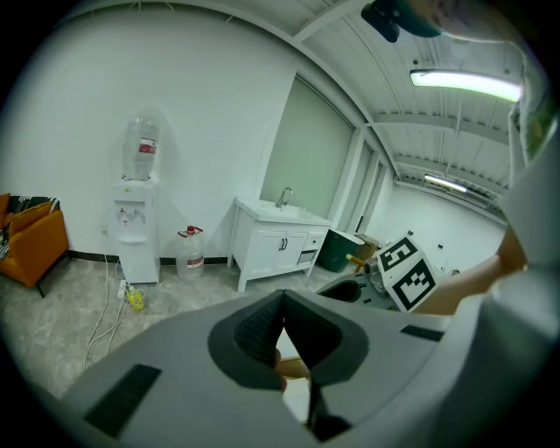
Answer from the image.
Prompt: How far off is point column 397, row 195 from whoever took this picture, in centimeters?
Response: That's 333.5 centimeters.

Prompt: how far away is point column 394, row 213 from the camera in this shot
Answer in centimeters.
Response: That's 340.5 centimeters.

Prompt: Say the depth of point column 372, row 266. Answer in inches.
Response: Close to 6.9 inches.

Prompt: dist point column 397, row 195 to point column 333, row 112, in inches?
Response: They're about 137.3 inches apart.

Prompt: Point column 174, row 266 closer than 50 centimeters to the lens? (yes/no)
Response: No

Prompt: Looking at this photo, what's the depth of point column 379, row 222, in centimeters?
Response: It's roughly 354.1 centimeters from the lens.

